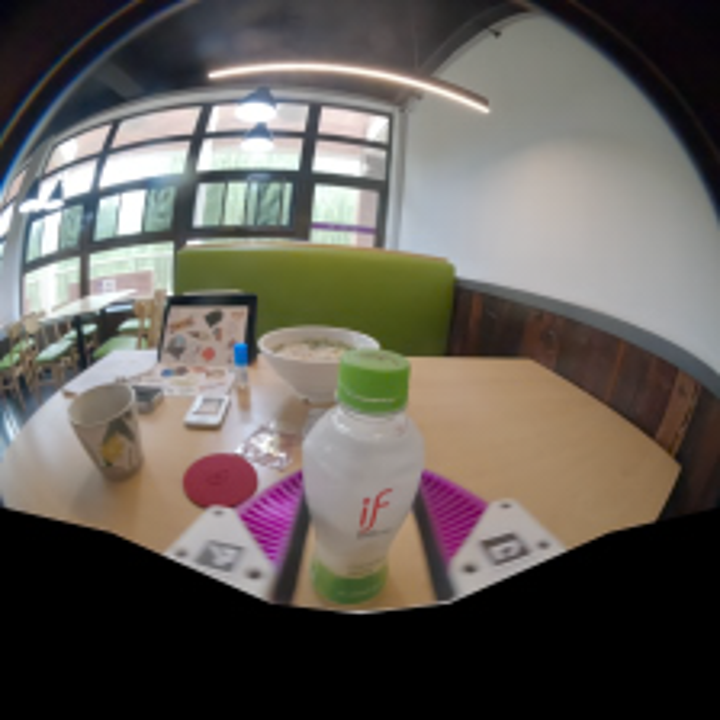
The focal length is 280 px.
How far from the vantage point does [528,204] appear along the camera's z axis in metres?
0.999

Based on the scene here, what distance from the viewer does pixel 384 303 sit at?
1255 millimetres

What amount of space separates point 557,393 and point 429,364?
349mm

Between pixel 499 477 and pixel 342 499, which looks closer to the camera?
pixel 342 499

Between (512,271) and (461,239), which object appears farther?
(461,239)

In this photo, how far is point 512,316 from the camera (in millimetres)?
935

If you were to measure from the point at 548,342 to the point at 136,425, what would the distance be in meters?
1.017

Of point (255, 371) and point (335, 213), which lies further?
point (335, 213)

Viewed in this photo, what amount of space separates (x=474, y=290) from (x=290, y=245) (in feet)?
2.746

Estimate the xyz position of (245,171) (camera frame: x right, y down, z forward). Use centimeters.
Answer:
(-123.5, -201.7, 234.5)

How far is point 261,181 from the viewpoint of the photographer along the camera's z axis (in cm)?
245.5

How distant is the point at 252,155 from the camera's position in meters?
2.289

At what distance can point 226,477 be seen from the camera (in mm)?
266

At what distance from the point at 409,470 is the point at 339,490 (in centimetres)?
3.0

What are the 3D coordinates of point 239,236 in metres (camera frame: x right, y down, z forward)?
(-1.288, -1.307, 2.600)

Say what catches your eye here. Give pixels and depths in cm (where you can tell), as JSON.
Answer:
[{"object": "white bowl", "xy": [313, 358]}, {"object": "clear glass", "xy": [290, 419]}, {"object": "wooden table", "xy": [548, 435], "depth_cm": 38.7}, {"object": "clear plastic water bottle", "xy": [364, 477]}, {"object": "crumpled light cup", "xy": [114, 422]}, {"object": "framed screen", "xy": [204, 329], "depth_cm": 57.8}]

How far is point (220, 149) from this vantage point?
2.117 metres

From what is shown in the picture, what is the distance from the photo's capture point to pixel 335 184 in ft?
8.800
